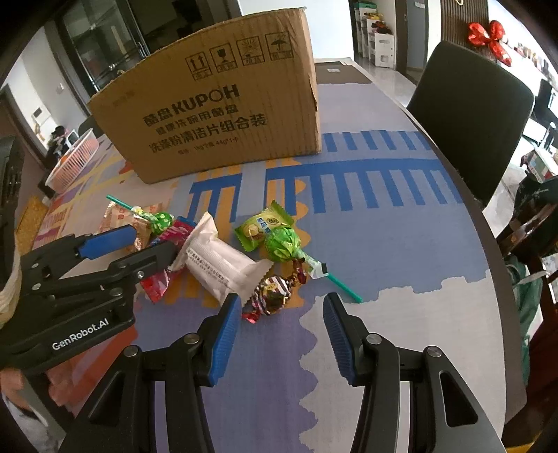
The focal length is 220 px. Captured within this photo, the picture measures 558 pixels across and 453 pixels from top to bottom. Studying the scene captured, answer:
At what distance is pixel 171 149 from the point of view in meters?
0.195

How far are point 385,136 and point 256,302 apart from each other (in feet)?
0.737

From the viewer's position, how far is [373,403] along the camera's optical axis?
1.75 inches

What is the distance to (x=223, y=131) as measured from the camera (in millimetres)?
179

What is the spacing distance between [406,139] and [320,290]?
20.2cm

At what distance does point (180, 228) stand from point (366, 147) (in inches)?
7.93

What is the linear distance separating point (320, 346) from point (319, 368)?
1.5cm

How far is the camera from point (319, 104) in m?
0.270

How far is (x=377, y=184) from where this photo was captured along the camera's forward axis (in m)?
0.176

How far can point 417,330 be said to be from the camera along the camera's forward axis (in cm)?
11.3

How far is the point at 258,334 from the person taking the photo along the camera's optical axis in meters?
0.134

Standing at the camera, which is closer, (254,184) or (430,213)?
(430,213)

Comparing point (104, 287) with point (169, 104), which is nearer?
point (104, 287)

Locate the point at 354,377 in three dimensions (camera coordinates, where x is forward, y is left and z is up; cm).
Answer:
(6.2, -2.6, -4.9)

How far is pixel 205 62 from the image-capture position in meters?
0.114

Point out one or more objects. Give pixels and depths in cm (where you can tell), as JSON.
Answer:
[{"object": "dark chair", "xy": [470, 111]}, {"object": "pink basket", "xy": [75, 158]}, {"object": "brown cardboard box", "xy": [223, 115], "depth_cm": 16.3}, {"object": "green sachet", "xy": [259, 226], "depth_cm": 15.7}, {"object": "white packet", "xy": [219, 261], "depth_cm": 13.6}]

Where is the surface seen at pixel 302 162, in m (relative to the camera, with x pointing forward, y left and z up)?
(0.206, -0.021, 0.078)

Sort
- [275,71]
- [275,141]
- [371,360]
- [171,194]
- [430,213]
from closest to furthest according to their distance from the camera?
1. [371,360]
2. [275,71]
3. [430,213]
4. [275,141]
5. [171,194]
